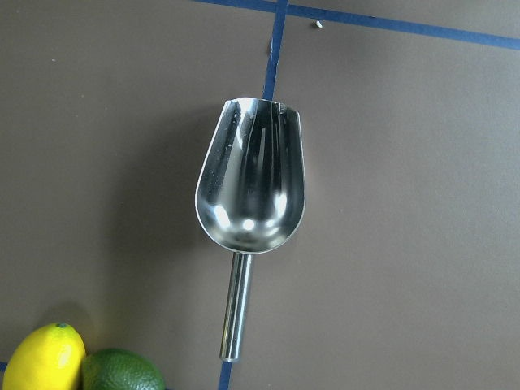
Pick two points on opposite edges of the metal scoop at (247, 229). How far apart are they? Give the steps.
True size ~ 8.1 cm
Opposite edges: (204, 229), (295, 229)
Apparent size = 295 - 204 = 91 px
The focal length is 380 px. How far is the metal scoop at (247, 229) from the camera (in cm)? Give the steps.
Depth = focal length * true size / apparent size = 380 * 8.1 / 91 = 33.8 cm
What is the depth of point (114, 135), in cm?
37.6
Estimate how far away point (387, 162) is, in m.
0.38
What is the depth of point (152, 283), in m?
0.38
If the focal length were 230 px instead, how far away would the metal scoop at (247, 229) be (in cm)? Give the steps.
Depth = focal length * true size / apparent size = 230 * 8.1 / 91 = 20.5 cm
